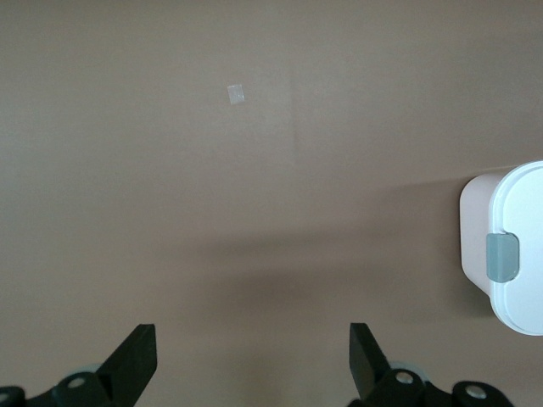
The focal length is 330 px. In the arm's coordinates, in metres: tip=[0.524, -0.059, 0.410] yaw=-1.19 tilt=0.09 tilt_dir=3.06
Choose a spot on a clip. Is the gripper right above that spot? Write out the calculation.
Clip: pixel (500, 257)
Going straight down, the gripper lands at: (277, 202)
Offset right in the image ≈ 0.295 m
Offset up in the image ≈ -0.054 m
Image right, in the arm's axes = (cos(yaw), sin(yaw)) = (cos(-1.19), sin(-1.19)) = (0.372, -0.928)
Image up, in the arm's axes = (-sin(yaw), cos(yaw)) = (0.928, 0.372)
Move = offset right * image right + offset up * image up = 0.295 * (0.372, -0.928) + (-0.054) * (0.928, 0.372) = (0.060, -0.294) m
Target = tip + move = (0.524, -0.059) + (0.060, -0.294) = (0.584, -0.353) m
Length of the move = sqrt(0.060^2 + (-0.294)^2) = 0.300 m
Lined up (within 0.02 m)? 0.300 >= 0.02, so no
